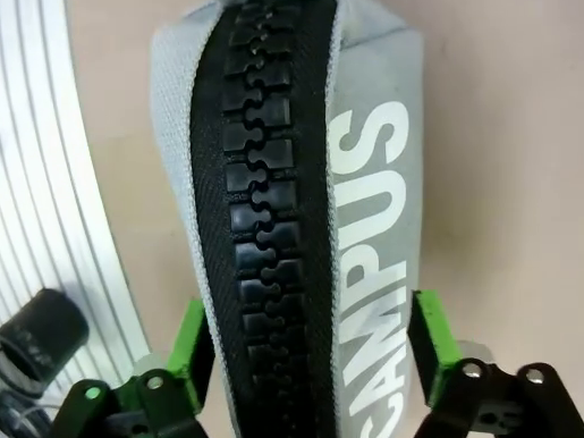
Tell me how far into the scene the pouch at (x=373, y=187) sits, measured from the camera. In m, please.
Roughly 0.128m.
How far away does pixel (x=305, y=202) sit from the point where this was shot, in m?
Roughly 0.084m.
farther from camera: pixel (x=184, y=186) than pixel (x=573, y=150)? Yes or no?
No.
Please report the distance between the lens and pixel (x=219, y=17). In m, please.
Roughly 0.086m.
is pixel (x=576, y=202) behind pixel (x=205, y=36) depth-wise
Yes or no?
Yes.
